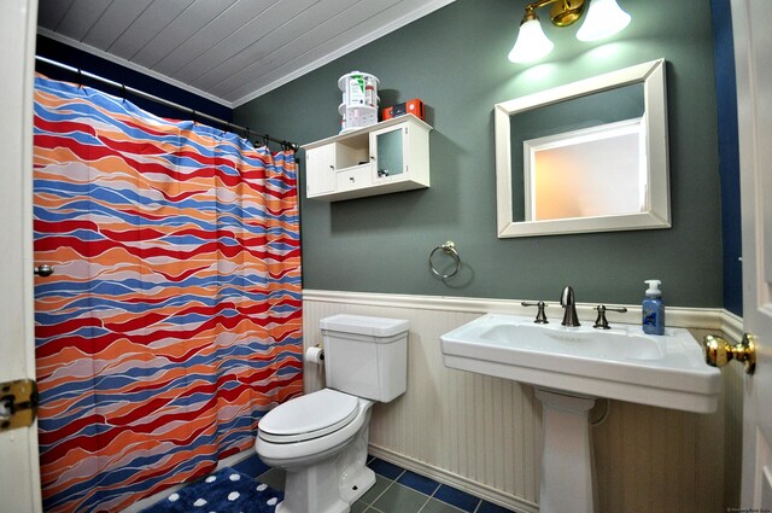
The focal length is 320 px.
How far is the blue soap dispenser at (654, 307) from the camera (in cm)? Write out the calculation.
Edge pixels: (653, 279), (653, 334)
True size ≈ 18.5 cm
Size in the image = 334 - 279 = 55 px
Distance = focal length × true size / size in the image = 320 × 18.5 / 55 = 107.6 cm
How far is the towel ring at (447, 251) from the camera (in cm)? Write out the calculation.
Edge pixels: (445, 242), (444, 281)
True size ≈ 19.4 cm
Size in the image = √((445 - 444)² + (281 - 242)²) = 39 px
Distance = focal length × true size / size in the image = 320 × 19.4 / 39 = 159.2 cm
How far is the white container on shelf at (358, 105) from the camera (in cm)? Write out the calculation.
Edge pixels: (357, 70), (357, 128)
True size ≈ 30.4 cm
Size in the image = 128 - 70 = 58 px
Distance = focal length × true size / size in the image = 320 × 30.4 / 58 = 167.7 cm
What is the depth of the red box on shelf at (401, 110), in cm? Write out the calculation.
Edge pixels: (381, 110), (425, 110)
True size ≈ 22.2 cm
Size in the image = 425 - 381 = 44 px
Distance = focal length × true size / size in the image = 320 × 22.2 / 44 = 161.5 cm
